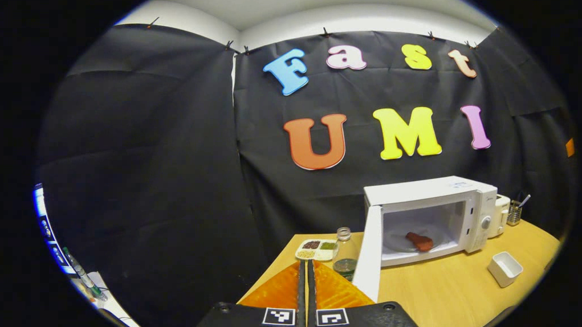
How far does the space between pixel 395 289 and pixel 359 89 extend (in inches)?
36.59

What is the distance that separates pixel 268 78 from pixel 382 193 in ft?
2.826

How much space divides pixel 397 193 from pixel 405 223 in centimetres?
22.6

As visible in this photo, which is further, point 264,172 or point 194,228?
point 264,172

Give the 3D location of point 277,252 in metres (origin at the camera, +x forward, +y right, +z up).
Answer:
(0.852, -0.081, -0.525)

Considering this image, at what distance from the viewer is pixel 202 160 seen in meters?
0.708

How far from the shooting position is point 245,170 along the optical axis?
34.14 inches

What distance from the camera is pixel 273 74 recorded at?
890mm

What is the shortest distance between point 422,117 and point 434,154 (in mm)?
218

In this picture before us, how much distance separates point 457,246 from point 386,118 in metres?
0.690

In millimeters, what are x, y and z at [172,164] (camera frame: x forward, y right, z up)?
(608, -468, 7)

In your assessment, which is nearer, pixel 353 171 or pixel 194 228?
pixel 194 228

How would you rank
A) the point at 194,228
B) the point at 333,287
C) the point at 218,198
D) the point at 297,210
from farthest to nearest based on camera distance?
1. the point at 297,210
2. the point at 218,198
3. the point at 194,228
4. the point at 333,287

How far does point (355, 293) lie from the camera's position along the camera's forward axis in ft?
0.239

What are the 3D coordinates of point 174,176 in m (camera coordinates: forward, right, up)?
(0.607, -0.460, -0.045)

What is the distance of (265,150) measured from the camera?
2.817 feet

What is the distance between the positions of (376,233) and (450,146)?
795 mm

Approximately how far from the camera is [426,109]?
0.693 metres

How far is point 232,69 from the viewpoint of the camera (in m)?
0.904

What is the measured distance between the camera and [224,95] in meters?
0.821

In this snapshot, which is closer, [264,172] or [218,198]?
[218,198]

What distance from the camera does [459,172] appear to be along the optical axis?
2.002 feet

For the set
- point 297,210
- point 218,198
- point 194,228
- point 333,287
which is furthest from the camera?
point 297,210
